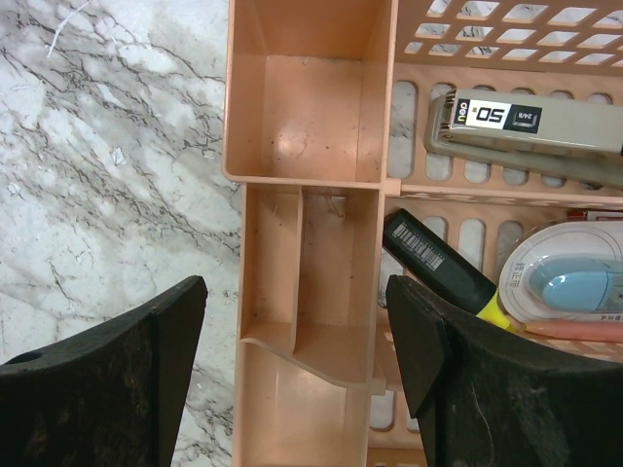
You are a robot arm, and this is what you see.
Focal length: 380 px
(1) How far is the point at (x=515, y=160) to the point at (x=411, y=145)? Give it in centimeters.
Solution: 6.0
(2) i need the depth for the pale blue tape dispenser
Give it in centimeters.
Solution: 20.3
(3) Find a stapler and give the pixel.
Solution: (x=526, y=122)
